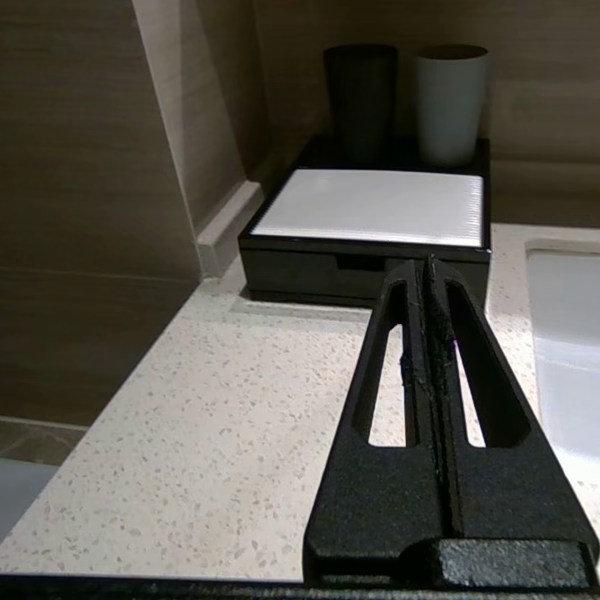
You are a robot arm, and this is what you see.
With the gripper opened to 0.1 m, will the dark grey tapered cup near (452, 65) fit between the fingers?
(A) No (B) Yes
(B)
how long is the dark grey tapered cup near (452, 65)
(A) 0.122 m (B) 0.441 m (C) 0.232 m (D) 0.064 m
(A)
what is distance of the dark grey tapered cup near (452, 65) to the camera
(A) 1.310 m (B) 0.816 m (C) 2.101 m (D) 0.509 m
(D)
